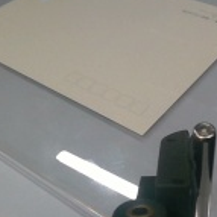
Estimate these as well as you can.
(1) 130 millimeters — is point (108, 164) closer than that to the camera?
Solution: no
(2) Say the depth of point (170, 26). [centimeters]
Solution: 24.5 centimeters
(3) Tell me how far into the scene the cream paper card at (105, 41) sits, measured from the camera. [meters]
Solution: 0.244 meters
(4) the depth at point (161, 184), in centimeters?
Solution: 7.4 centimeters
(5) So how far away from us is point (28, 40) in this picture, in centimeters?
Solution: 25.9 centimeters
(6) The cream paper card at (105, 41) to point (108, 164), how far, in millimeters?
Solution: 108 millimeters
